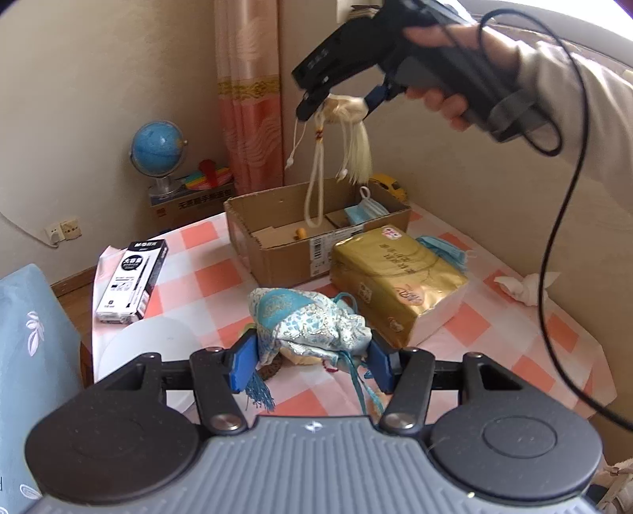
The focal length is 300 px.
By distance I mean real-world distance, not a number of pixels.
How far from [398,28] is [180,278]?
38.1cm

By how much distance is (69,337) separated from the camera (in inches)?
24.80

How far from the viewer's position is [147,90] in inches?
34.17

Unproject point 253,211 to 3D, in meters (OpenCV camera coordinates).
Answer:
(-0.087, -0.079, 0.421)

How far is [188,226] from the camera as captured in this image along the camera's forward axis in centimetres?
47.6

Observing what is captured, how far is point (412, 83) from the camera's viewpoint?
18.8 centimetres

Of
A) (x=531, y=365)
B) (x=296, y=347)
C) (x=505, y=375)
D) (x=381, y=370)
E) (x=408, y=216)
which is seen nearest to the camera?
(x=505, y=375)

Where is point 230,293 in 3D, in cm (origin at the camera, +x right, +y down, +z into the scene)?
(-10.3, 3.4, 35.8)

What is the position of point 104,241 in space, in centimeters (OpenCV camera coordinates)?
(-93.6, -10.8, 108.3)

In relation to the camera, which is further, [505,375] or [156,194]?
[156,194]

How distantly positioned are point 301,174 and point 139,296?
68.7 cm

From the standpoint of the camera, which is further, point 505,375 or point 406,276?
point 406,276

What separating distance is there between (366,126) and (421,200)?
0.21 metres

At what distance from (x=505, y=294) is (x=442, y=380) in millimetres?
337

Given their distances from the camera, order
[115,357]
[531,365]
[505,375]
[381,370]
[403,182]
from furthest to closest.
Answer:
[403,182] → [531,365] → [115,357] → [381,370] → [505,375]

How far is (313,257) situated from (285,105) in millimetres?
695

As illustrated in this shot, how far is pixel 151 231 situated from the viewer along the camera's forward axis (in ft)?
3.93

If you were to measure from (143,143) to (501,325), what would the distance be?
109.8 centimetres

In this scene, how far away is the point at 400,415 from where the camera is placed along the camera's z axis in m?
0.06

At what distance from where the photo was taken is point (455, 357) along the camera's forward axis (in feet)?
0.91

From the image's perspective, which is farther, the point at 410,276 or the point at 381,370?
the point at 410,276

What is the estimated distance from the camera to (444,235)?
45.7 cm

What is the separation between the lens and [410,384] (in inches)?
3.10
